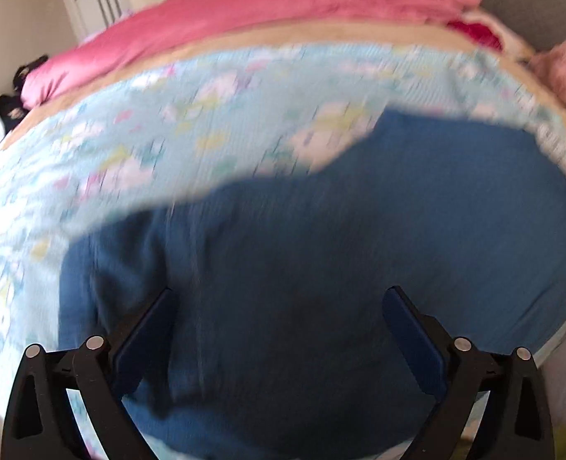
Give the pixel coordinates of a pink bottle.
This photo doesn't show any pink bottle.
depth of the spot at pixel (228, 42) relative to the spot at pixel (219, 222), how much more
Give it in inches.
12.1 in.
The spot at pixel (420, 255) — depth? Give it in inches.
Around 5.2 in.
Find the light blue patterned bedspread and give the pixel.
(133, 122)
